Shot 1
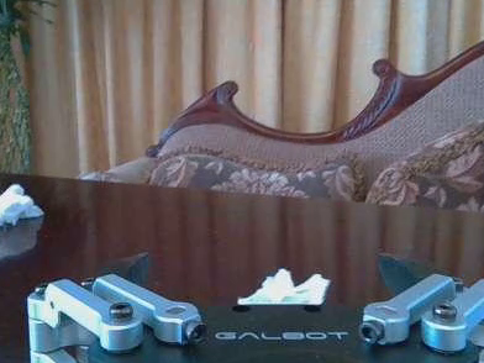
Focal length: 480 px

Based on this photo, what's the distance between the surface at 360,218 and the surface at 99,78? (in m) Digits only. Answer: 2.36
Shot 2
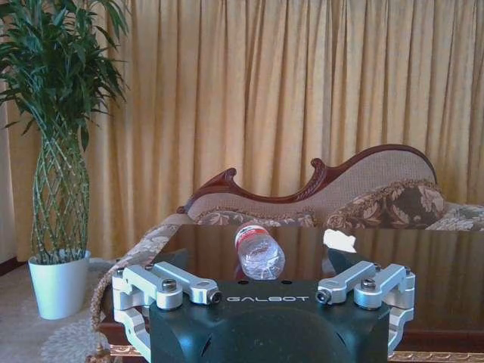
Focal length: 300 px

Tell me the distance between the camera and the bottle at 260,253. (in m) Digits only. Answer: 0.44
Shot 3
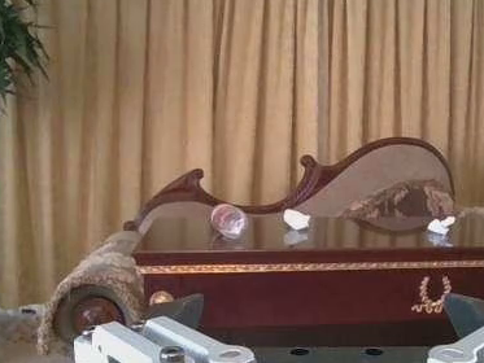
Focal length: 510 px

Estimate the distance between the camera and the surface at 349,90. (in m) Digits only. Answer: 3.17
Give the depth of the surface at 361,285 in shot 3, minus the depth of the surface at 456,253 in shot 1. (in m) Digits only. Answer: 0.60
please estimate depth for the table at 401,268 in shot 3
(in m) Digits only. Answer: 1.00
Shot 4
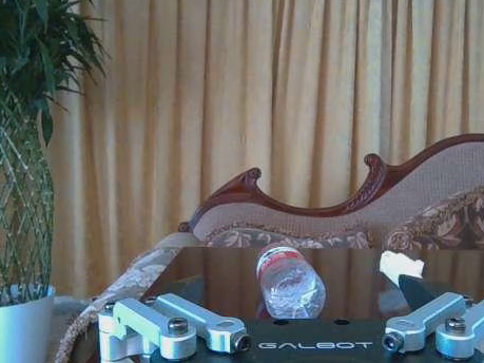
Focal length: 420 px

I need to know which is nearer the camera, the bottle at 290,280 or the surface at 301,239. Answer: bottle at 290,280
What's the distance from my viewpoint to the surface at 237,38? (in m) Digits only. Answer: 2.44
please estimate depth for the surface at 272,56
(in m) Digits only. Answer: 2.41
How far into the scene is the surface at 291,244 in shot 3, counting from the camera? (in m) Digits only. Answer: 1.02
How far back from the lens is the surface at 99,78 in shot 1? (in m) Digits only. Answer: 2.59
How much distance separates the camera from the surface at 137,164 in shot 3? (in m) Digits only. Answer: 3.07
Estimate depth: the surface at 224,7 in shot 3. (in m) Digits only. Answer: 3.08
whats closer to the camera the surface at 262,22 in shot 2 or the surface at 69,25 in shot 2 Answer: surface at 69,25 in shot 2
